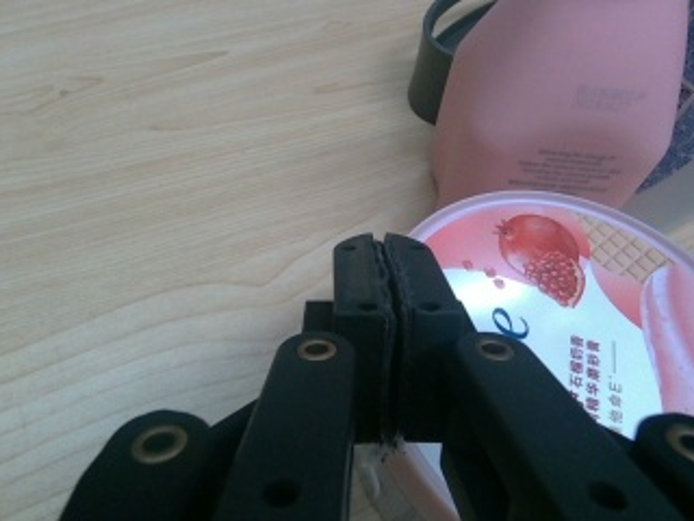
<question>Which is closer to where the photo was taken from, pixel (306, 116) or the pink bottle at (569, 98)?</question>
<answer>The pink bottle at (569, 98)</answer>
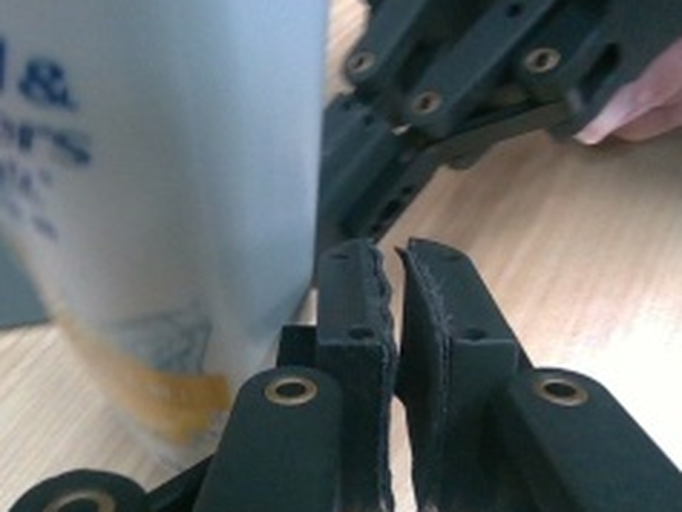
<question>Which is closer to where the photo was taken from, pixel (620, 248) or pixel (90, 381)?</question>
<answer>Pixel (90, 381)</answer>
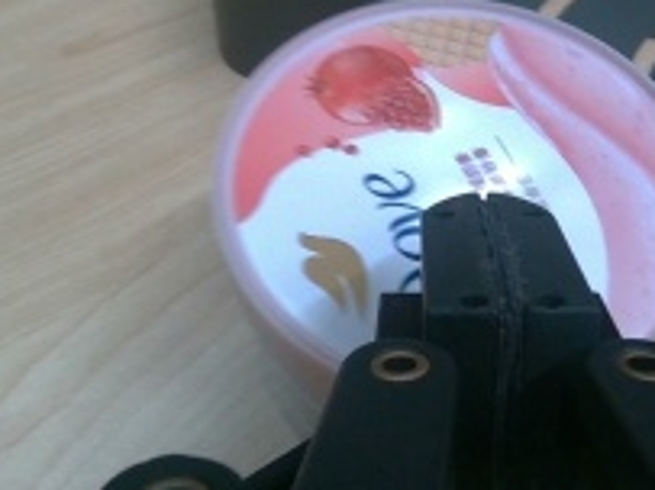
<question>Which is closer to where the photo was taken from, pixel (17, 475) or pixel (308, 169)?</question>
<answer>Pixel (308, 169)</answer>
